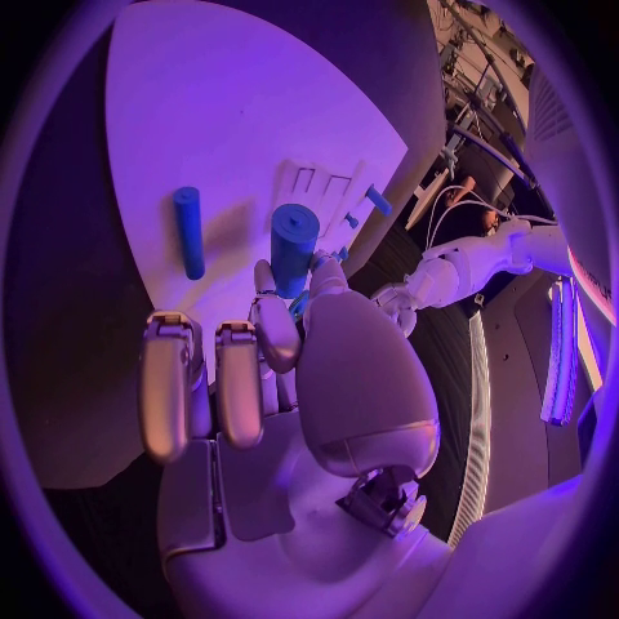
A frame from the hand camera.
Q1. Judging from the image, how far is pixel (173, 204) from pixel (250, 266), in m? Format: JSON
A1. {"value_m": 0.102}

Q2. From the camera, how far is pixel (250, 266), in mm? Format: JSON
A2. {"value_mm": 175}

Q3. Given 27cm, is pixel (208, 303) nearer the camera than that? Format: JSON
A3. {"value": true}

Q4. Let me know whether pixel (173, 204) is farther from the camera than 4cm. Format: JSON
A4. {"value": true}

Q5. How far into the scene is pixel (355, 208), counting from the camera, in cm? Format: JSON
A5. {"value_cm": 25.2}

